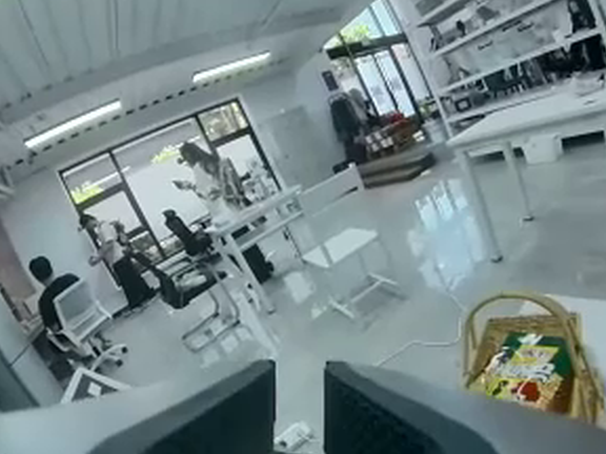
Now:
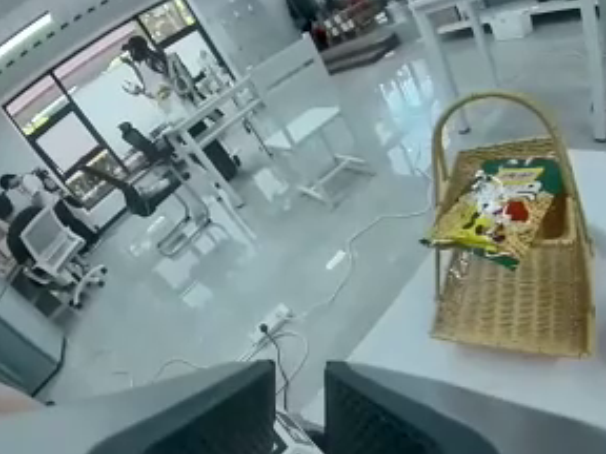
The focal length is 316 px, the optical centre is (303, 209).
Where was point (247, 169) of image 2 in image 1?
[280, 272]
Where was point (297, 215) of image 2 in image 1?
[326, 330]
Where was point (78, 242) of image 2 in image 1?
[106, 318]
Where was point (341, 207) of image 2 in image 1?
[372, 328]
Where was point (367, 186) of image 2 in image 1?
[398, 308]
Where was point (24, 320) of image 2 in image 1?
[36, 381]
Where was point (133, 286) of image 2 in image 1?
[151, 372]
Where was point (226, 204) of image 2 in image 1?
[256, 307]
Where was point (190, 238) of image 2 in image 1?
[216, 336]
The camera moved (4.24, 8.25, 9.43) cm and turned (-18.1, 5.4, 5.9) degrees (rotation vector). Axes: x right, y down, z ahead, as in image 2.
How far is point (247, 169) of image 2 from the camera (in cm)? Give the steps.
In image 1: (280, 272)
Lens distortion: small
Corrected for the turn = (280, 272) rotated by (18.1, -5.4, -5.9) degrees = (252, 175)
Disparity in y = 175 - 169 = 6 px, too small to triangulate
Depth by eye ≈ 314.4 cm
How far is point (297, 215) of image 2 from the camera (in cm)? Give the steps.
In image 1: (326, 330)
Lens distortion: small
Corrected for the turn = (326, 330) rotated by (18.1, -5.4, -5.9) degrees = (302, 223)
Disparity in y = 223 - 215 = 8 px, too small to triangulate
Depth by eye ≈ 190.5 cm
